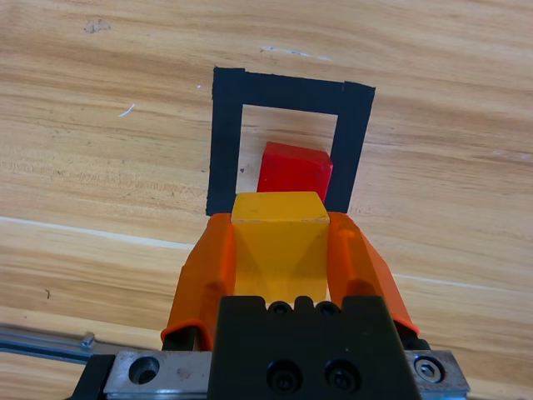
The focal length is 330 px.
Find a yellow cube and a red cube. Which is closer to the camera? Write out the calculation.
Yellow cube: pixel (278, 242), depth ≈ 13.8 cm
Red cube: pixel (293, 168), depth ≈ 18.5 cm
Comparison: 13.8 < 18.5
Answer: yellow cube
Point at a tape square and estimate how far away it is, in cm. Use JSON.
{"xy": [223, 141], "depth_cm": 22.4}
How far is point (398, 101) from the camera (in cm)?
20.5
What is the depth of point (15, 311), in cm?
29.6
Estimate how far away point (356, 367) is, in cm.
6.6
